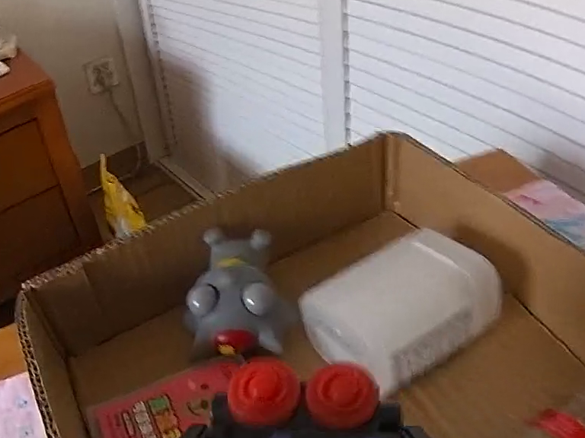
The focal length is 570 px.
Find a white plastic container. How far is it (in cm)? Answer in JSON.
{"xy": [420, 298], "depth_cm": 27.0}
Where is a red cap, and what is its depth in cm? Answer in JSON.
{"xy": [340, 395], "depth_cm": 14.1}
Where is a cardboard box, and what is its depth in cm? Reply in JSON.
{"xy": [99, 322], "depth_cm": 31.2}
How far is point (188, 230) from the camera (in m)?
0.32
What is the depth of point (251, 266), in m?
0.31
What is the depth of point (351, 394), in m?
0.14
